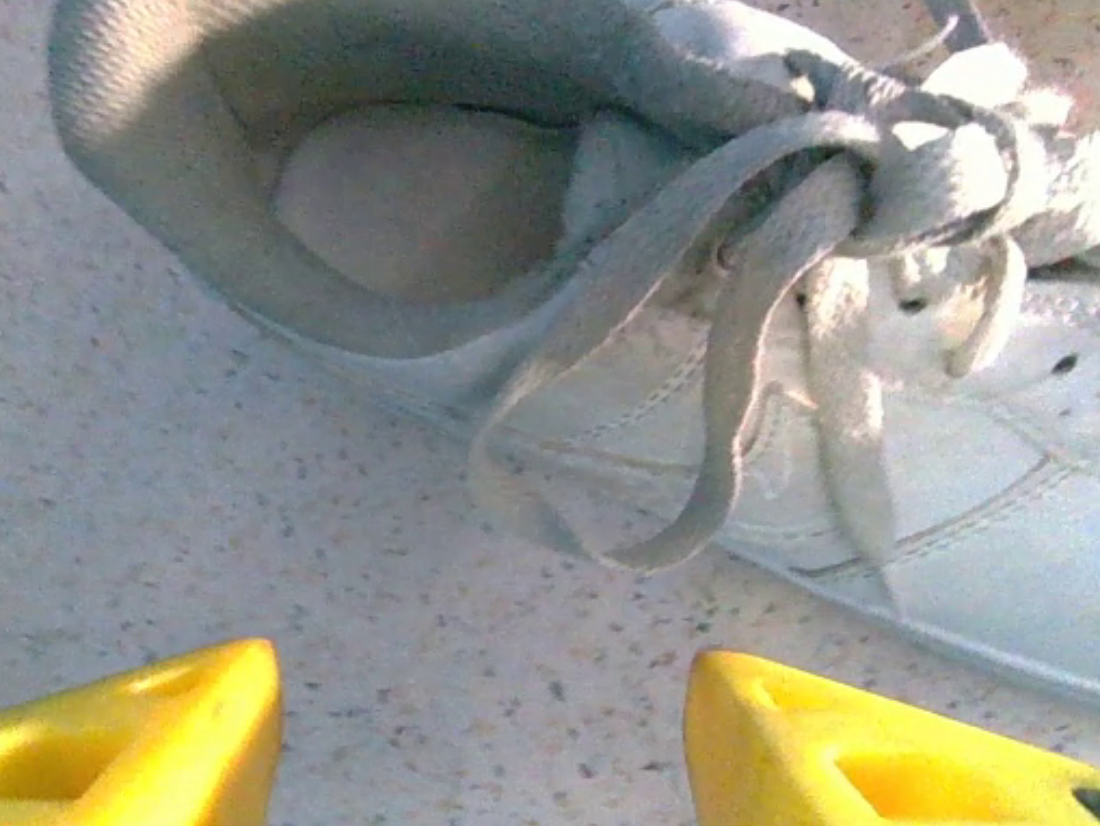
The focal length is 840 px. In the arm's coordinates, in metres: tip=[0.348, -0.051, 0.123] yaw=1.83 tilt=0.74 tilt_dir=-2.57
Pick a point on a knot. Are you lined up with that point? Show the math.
Knot: pixel (947, 141)
Where the gripper would land if it went straight down: (612, 636)
Offset right in the image ≈ 0.052 m
Offset up in the image ≈ 0.060 m
Image right, in the arm's axes = (cos(yaw), sin(yaw)) = (cos(1.83), sin(1.83)) = (-0.256, 0.967)
Image up, in the arm's axes = (-sin(yaw), cos(yaw)) = (-0.967, -0.256)
Move = offset right × image right + offset up × image up = 0.052 × (-0.256, 0.967) + 0.060 × (-0.967, -0.256) = (-0.071, 0.035) m
Target = tip + move = (0.348, -0.051) + (-0.071, 0.035) = (0.277, -0.016) m
Length of the move = √((-0.071)² + 0.035²) = 0.079 m
Lined up (within 0.02 m)? 0.079 ≥ 0.02, so no
